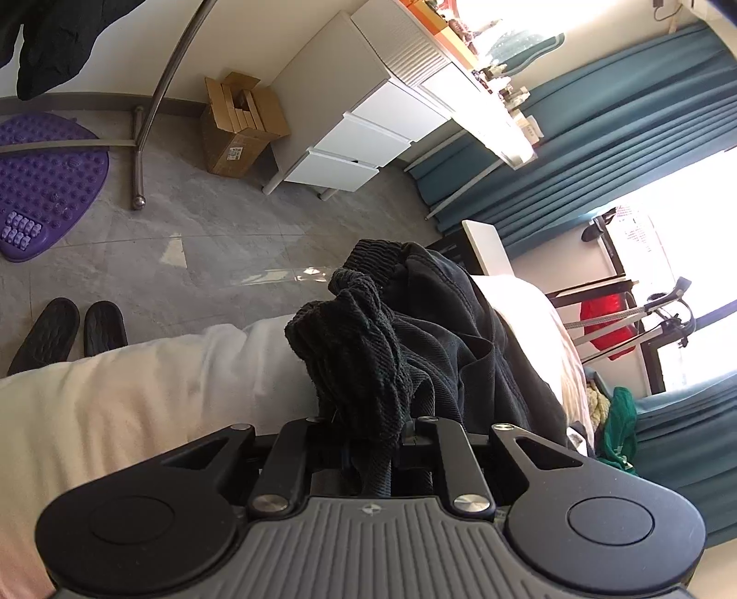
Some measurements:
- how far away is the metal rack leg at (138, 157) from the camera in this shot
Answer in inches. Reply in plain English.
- It's about 30.7 inches away.
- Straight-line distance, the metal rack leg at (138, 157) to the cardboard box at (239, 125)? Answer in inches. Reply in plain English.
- ~13.4 inches
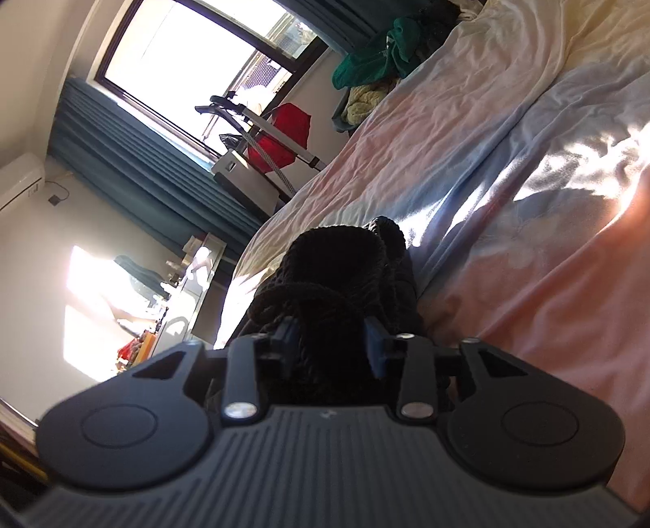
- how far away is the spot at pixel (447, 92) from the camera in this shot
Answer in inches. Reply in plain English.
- It's about 19.6 inches away.
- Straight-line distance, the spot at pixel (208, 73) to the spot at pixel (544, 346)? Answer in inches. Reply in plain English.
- ~90.6 inches
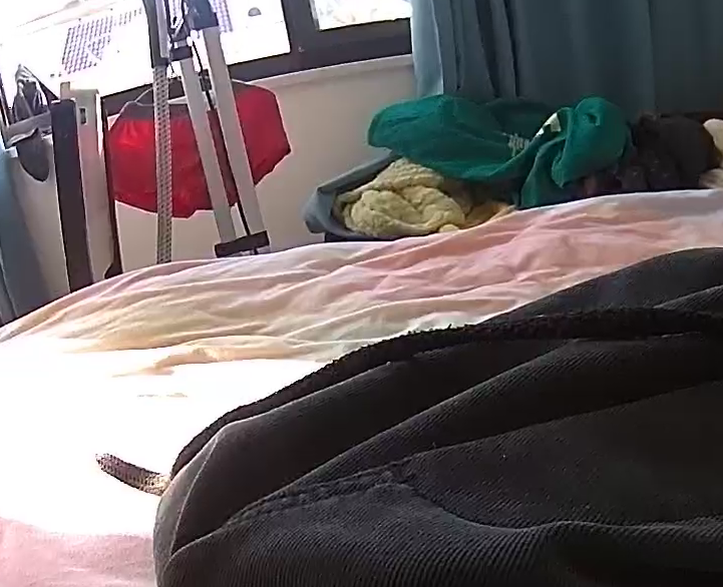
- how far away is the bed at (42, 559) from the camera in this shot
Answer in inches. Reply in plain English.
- It's about 14.0 inches away.
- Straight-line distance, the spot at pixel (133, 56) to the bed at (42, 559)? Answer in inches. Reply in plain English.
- ~75.6 inches
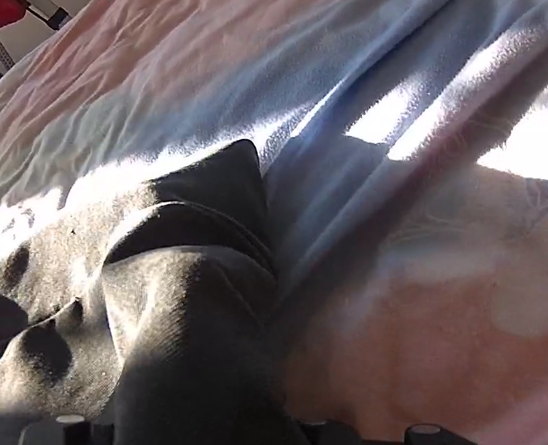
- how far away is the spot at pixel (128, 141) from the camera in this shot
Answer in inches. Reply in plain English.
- It's about 13.9 inches away.
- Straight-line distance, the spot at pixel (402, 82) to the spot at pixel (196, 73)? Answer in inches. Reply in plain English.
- ~6.9 inches
